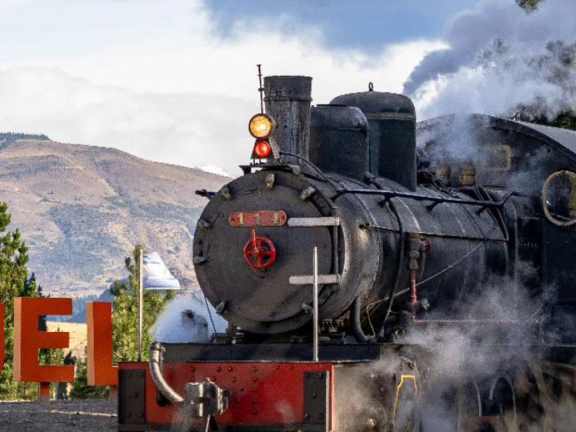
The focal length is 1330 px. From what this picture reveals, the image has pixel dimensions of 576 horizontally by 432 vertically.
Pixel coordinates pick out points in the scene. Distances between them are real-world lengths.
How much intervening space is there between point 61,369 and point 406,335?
17.4 metres

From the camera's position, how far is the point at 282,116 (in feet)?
40.0

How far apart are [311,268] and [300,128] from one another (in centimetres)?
143

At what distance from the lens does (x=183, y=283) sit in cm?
1596

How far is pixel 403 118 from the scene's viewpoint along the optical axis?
42.8ft

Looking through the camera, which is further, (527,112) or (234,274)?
(527,112)

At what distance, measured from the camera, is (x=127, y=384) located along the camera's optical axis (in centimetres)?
1153

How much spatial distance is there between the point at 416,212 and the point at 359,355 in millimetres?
2008

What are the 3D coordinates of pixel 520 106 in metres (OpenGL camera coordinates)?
(3.09, 1.45, -17.62)

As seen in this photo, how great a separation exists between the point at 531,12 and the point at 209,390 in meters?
10.2

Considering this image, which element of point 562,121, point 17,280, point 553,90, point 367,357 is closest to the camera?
point 367,357

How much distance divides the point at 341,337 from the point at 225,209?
1582mm

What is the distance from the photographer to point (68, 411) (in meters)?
21.5

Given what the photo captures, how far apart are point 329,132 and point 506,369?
9.61 ft

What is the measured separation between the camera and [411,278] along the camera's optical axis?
40.2 feet

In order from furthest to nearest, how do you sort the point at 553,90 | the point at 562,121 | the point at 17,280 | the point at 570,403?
the point at 17,280, the point at 562,121, the point at 553,90, the point at 570,403

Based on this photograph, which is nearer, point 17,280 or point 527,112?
point 527,112

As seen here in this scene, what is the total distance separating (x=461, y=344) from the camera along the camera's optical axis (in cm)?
1243

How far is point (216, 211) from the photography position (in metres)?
12.2

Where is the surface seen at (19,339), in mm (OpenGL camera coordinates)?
(-5629, -2593, -27860)

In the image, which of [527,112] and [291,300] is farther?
[527,112]

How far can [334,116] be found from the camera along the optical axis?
1254cm

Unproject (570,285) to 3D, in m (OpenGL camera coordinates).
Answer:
(2.95, -0.73, -13.85)
